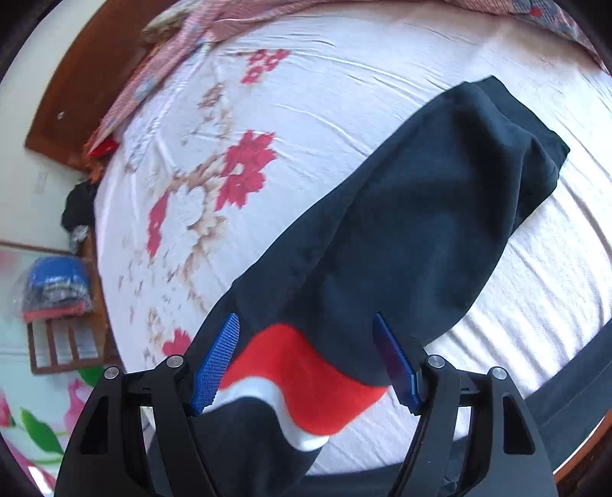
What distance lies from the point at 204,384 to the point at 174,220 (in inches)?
13.93

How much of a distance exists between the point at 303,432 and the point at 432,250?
0.596 feet

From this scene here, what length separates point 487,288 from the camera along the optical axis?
0.15 metres

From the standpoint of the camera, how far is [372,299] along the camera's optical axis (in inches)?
6.51

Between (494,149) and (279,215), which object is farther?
(279,215)

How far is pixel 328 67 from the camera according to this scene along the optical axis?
24.2 centimetres

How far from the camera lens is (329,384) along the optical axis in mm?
159

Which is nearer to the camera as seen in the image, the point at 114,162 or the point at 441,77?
the point at 441,77

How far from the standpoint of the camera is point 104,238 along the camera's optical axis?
1.921ft

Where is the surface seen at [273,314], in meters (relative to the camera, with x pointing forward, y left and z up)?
(0.198, 0.028, -0.049)

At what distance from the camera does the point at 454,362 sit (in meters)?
0.15

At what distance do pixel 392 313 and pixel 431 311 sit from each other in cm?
3.0

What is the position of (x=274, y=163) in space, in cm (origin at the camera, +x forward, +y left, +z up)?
(26.1, 3.7, 11.0)

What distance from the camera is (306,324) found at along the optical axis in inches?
7.14

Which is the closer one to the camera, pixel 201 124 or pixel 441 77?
pixel 441 77

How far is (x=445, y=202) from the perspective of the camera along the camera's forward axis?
155mm

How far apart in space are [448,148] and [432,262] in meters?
0.10

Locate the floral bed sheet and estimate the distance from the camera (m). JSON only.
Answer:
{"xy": [306, 88], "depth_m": 0.255}
